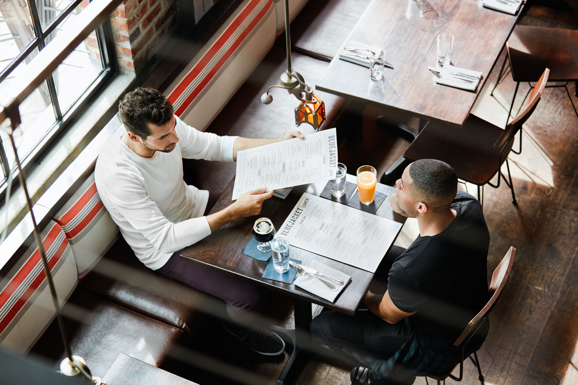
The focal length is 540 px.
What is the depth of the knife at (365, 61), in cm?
302.7
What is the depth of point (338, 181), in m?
2.35
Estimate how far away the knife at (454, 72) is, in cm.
289.6
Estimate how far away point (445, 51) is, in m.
2.96
